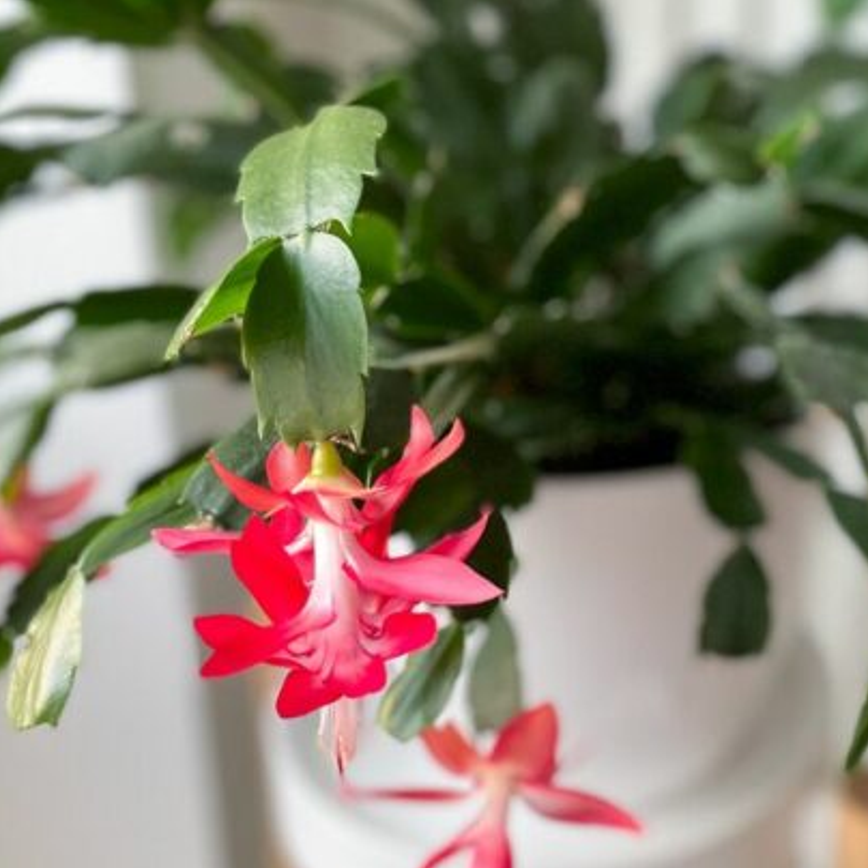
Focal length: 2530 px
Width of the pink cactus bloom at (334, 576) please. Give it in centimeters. Looks like 6.0 centimeters.
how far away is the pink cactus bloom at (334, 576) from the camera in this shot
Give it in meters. Depth: 0.523 meters.
